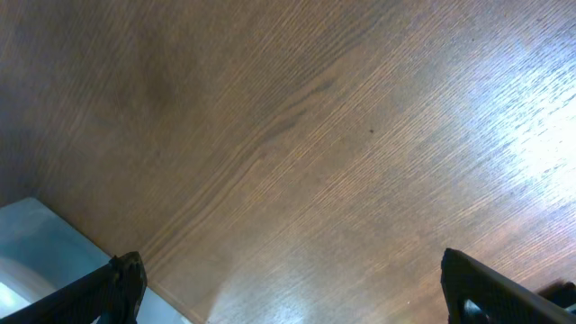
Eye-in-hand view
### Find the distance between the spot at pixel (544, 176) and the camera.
10.3in

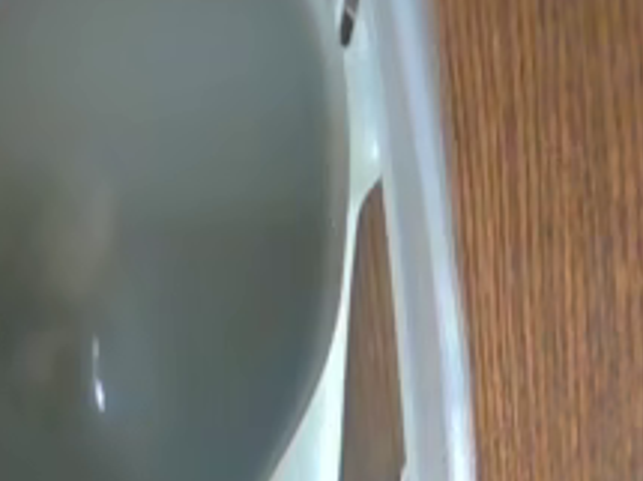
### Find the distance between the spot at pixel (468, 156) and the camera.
8.3in

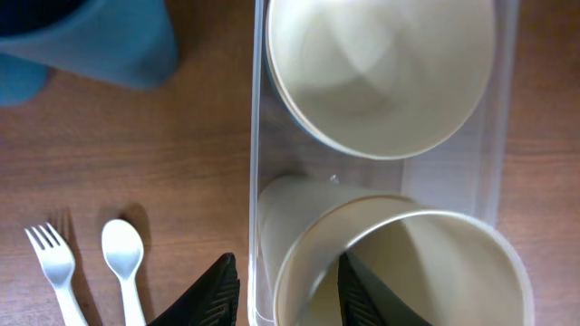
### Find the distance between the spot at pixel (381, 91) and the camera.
10.8in

